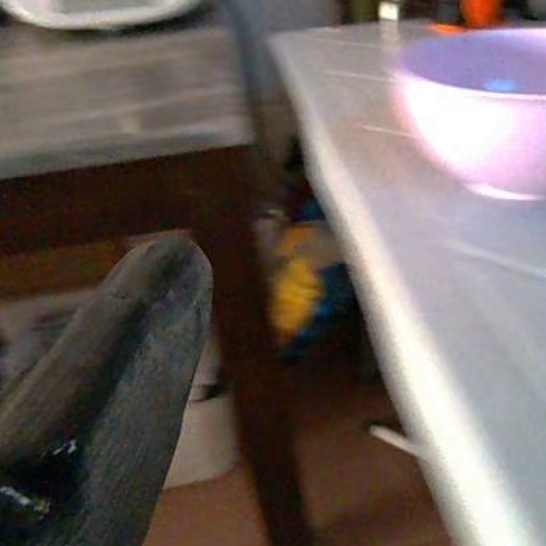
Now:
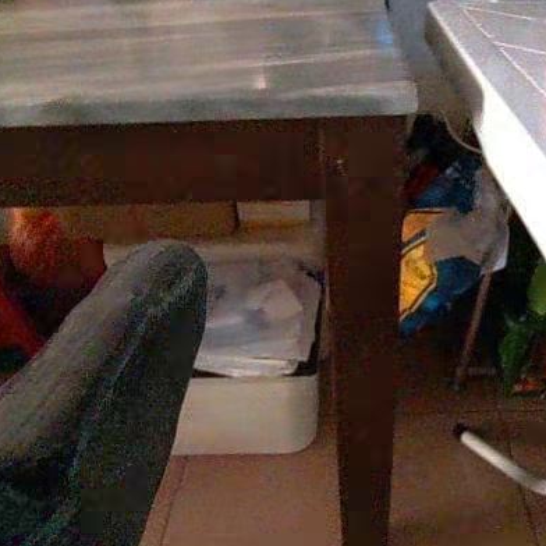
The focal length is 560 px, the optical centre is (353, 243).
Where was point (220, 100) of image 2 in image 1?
[70, 152]
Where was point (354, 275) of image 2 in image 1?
[226, 291]
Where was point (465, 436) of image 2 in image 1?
[373, 429]
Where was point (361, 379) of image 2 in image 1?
[252, 387]
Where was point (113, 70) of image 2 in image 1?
out of view
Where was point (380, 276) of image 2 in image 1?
[251, 289]
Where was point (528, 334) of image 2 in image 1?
hidden
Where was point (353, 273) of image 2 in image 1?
[225, 290]
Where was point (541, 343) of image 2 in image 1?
hidden
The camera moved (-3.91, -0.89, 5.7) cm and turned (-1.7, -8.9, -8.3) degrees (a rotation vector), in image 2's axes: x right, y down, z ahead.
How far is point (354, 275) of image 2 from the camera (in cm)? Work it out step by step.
Same point in image 1: (226, 291)
Lens distortion: small
With the camera's turn undone = (226, 291) rotated by (1.7, 8.9, 8.3) degrees = (311, 261)
Parallax in x = 311 - 354 = -43 px
Pixels from centre = 311 - 353 = -42 px
Depth = (focal length * move right - pixels from centre * move ahead) / parallax = (560 * (-3.91) - (-42) * 5.7) / (-43) = (-2189.6 - (-239.4)) / (-43) = -1950.2 / (-43) = 45.4 cm
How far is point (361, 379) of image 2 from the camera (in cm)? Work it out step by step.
Same point in image 1: (252, 387)
Lens distortion: small
With the camera's turn undone = (252, 387) rotated by (1.7, 8.9, 8.3) degrees = (322, 358)
Parallax in x = 322 - 361 = -39 px
Pixels from centre = 322 - 353 = -31 px
Depth = (focal length * move right - pixels from centre * move ahead) / parallax = (560 * (-3.91) - (-31) * 5.7) / (-39) = (-2189.6 - (-176.7)) / (-39) = -2012.9 / (-39) = 51.6 cm
